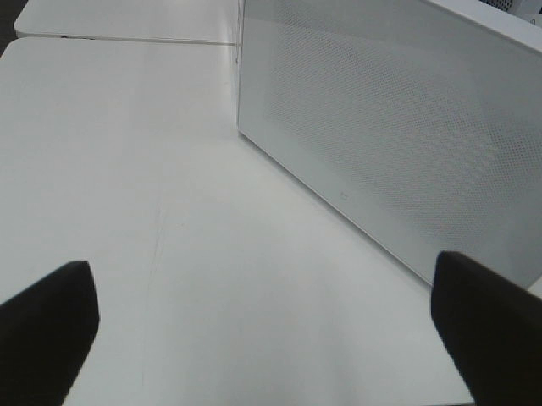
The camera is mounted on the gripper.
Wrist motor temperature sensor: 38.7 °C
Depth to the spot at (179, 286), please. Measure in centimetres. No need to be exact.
40 centimetres
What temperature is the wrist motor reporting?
It reads 38.7 °C
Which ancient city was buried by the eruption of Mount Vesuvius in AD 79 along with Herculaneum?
Pompeii was buried along with Herculaneum.
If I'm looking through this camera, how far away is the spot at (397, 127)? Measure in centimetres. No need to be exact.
35 centimetres
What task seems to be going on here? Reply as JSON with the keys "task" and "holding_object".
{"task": "unclear", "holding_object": false}
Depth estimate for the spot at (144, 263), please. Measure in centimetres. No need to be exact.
41 centimetres
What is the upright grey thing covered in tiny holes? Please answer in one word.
Panel
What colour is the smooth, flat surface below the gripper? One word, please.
White
